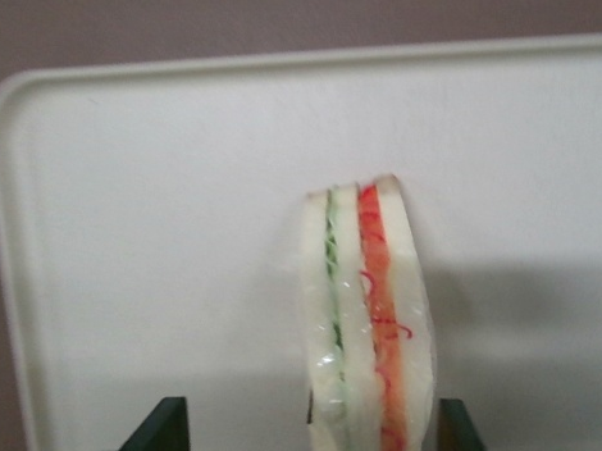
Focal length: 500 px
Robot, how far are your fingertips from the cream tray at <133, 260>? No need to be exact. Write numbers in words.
Fifteen centimetres.
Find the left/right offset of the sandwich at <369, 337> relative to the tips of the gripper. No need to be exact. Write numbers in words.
Right: two centimetres.
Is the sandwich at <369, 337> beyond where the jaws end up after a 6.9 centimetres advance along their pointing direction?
No.
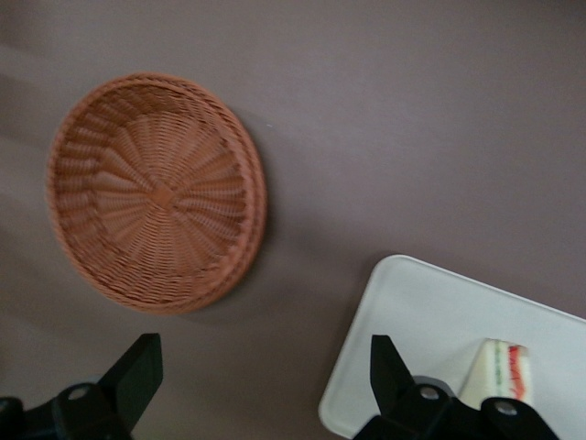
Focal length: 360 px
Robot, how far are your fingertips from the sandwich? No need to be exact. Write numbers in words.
Forty centimetres.
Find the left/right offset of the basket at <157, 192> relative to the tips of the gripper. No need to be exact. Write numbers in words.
Left: seventeen centimetres.
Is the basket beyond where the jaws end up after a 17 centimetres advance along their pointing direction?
Yes.
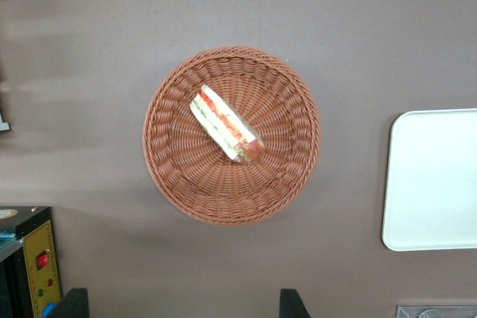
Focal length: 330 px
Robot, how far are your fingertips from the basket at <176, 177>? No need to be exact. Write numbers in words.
Forty-three centimetres.
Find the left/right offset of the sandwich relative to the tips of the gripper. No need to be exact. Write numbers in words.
Right: four centimetres.
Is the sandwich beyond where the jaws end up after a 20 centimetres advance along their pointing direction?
Yes.
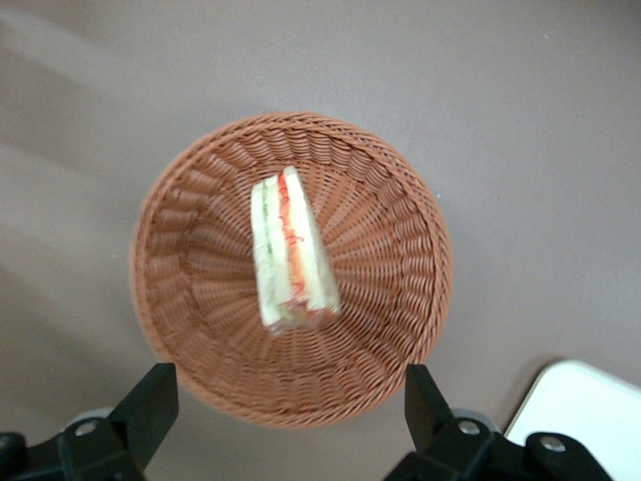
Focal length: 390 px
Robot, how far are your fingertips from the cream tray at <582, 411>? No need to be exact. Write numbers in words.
Forty-two centimetres.
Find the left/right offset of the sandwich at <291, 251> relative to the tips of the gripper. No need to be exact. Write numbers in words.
Left: one centimetre.
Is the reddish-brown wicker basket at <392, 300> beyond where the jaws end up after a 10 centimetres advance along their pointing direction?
Yes.
